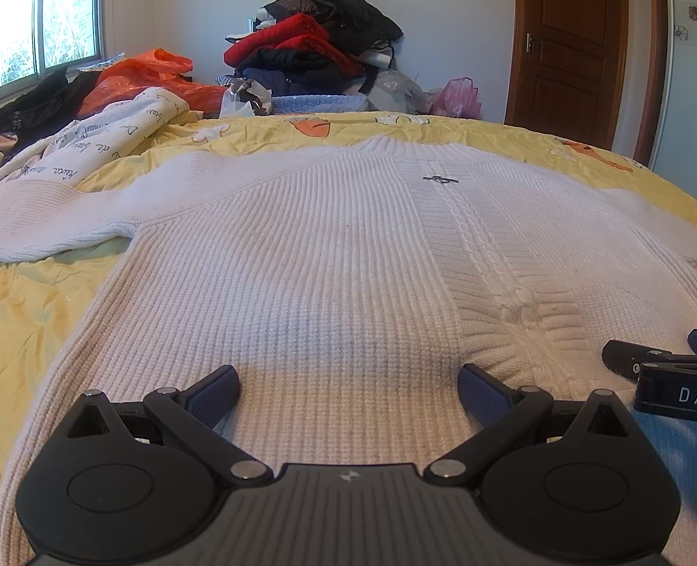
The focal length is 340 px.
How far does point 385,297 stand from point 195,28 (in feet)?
8.86

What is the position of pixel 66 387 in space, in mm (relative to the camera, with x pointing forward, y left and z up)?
(108, 127, -46)

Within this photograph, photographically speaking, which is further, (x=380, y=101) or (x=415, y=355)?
(x=380, y=101)

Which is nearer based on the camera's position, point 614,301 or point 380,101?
point 614,301

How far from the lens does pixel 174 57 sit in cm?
68.2

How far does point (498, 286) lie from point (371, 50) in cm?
181.7

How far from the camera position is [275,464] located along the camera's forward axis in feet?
0.35

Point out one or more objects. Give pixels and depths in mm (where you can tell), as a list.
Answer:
- yellow bedspread [31,313]
- small metal emblem [440,180]: 330 mm
- orange plastic bag [145,76]: 642 mm
- white ribbed knit sweater [317,258]: 205 mm
- brown door [576,54]: 1507 mm
- printed white cloth [95,131]: 398 mm

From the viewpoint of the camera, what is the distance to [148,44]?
1.76 meters

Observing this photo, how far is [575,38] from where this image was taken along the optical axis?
1439 mm

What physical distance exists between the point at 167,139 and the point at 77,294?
41.3 cm

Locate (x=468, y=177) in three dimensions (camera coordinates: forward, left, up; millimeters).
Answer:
(341, -130, 115)

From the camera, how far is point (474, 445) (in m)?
0.07

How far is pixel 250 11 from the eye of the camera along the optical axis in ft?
5.54

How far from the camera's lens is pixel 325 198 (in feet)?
0.92

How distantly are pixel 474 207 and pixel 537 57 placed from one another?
2.25 metres

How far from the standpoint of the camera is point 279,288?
0.18 meters

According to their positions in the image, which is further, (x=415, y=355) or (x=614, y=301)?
(x=614, y=301)
